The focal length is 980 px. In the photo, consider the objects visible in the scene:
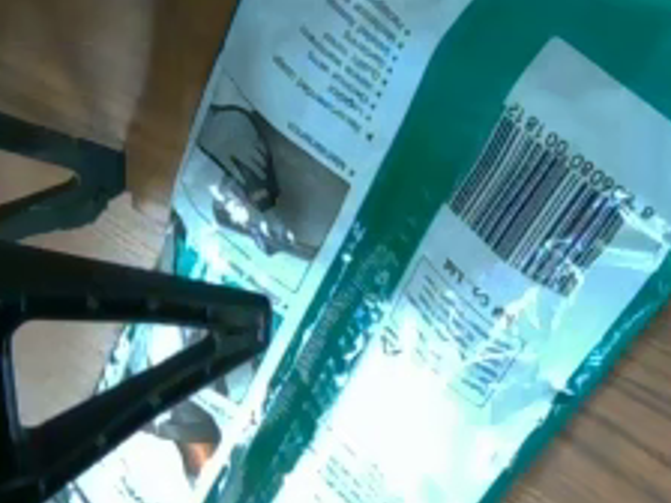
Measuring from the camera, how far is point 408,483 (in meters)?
0.265

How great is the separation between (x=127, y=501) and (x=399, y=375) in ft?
0.467

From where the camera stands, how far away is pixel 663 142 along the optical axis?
196mm

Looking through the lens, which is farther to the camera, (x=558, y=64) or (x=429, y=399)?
(x=429, y=399)

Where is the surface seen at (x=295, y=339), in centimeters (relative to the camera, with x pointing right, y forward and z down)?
(-1.0, 27.6, 2.5)

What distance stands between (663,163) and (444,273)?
0.061 metres

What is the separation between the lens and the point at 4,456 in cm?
22.2

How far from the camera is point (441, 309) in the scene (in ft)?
0.781

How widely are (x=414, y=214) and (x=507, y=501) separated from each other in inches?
3.30

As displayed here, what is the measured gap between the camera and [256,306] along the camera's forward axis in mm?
255

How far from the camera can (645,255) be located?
20.5 centimetres

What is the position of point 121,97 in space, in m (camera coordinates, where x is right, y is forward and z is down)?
(-0.067, 0.324, -0.049)

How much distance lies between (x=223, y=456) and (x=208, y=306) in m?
0.085

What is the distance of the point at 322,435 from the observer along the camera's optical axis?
11.06 inches

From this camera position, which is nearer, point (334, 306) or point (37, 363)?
point (334, 306)

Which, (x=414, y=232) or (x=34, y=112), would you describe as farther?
(x=34, y=112)

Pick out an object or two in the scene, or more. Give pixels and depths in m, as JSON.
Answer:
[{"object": "packet", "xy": [420, 387], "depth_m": 0.251}]

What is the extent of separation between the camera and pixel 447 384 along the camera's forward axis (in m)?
0.244
